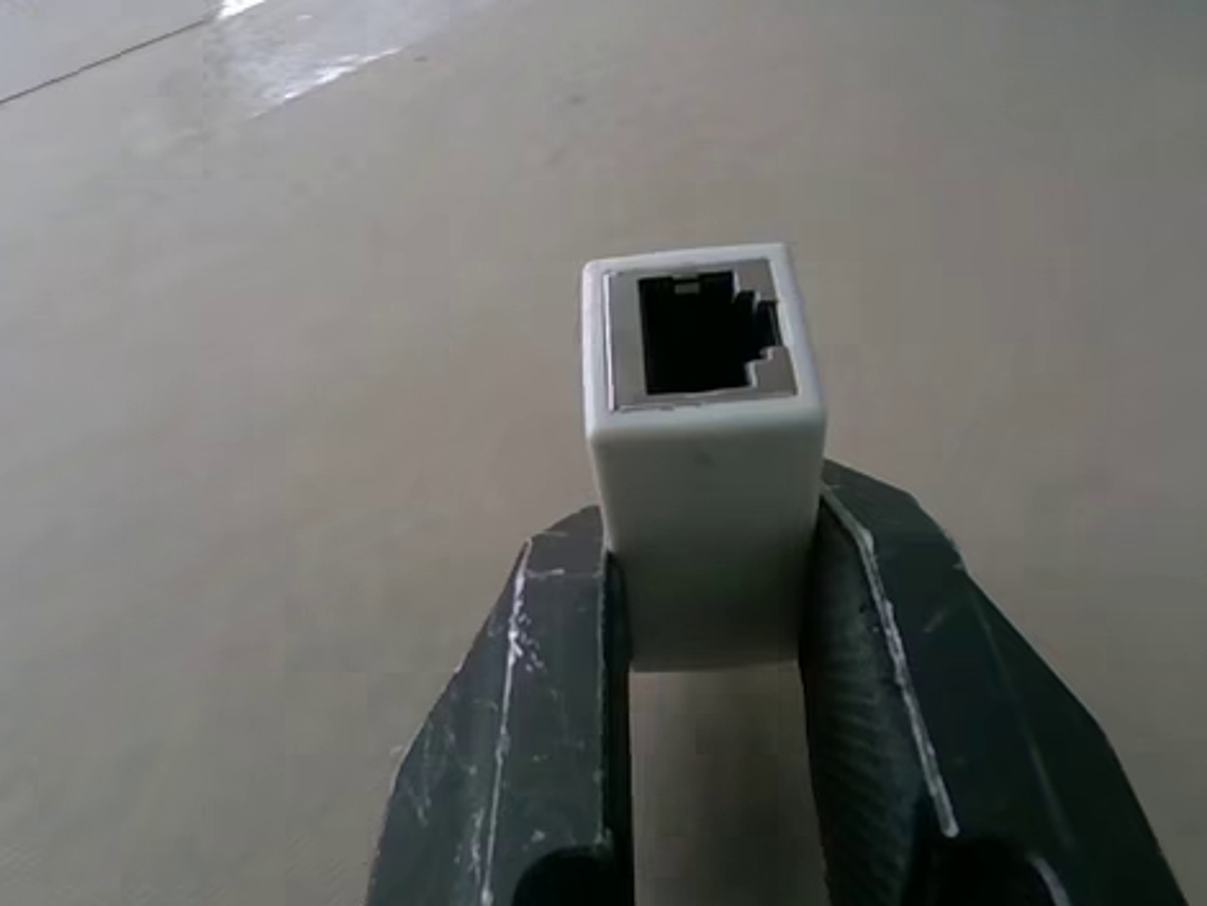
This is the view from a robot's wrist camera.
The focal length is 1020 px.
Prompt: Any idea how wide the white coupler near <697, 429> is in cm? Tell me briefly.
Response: Looks like 1.8 cm.

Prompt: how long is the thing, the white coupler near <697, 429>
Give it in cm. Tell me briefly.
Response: close to 3.8 cm

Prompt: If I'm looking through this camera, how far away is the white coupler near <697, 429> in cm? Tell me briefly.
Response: 7.7 cm.

